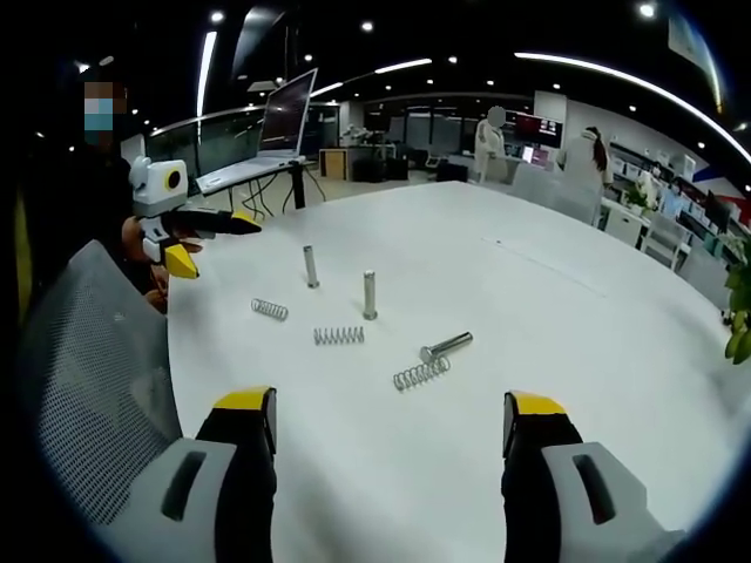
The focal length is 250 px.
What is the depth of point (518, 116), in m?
2.449
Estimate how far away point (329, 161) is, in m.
5.075
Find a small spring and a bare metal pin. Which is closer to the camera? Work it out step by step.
Small spring: pixel (345, 334), depth ≈ 25.5 cm
Bare metal pin: pixel (313, 284), depth ≈ 33.4 cm
Comparison: 25.5 < 33.4
Answer: small spring
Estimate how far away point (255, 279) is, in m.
0.350
